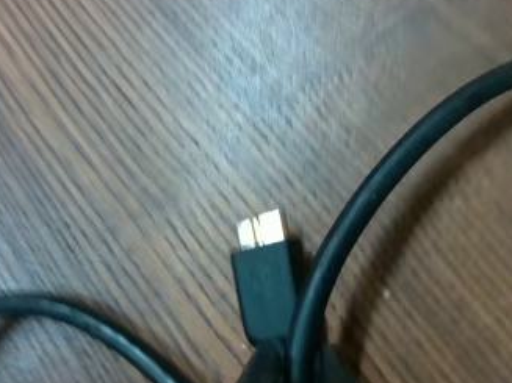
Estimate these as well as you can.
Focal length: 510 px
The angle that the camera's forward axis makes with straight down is 20 deg.
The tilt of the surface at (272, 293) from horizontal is 4 deg.
